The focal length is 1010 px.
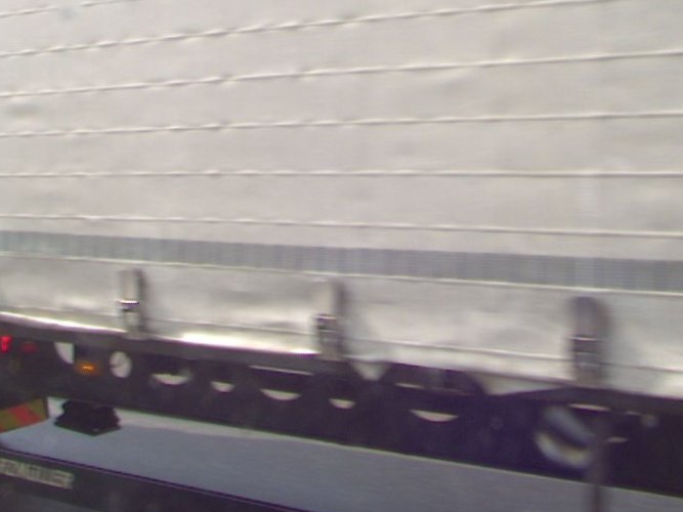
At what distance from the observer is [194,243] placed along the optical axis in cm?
215

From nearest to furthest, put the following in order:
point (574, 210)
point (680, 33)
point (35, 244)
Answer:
point (680, 33)
point (574, 210)
point (35, 244)

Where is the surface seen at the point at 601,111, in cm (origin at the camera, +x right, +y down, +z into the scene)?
(46, -25, 177)

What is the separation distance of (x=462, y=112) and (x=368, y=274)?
13.9 inches

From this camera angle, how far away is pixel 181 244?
217 cm

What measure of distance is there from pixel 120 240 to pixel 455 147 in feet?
2.80

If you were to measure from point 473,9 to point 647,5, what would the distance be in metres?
0.34

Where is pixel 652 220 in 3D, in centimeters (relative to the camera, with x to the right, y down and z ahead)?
(51, -6, 165)

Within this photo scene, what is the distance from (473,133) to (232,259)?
1.86 ft

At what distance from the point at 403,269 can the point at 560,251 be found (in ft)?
1.07

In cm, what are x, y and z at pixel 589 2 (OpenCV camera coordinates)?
(44, -44, 177)

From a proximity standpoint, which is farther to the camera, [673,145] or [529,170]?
[529,170]

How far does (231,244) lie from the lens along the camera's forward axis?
2.12 m

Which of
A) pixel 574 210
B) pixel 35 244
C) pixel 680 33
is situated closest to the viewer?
pixel 680 33

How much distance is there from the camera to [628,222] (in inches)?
70.0

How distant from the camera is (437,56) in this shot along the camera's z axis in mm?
1948

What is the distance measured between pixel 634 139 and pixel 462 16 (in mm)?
427

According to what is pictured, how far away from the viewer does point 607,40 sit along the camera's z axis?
173 cm

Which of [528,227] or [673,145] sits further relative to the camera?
[528,227]

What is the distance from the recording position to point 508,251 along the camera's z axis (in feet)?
5.78

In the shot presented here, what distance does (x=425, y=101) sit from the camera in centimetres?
195

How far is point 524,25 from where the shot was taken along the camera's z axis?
1832 millimetres

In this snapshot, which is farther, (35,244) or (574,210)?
(35,244)
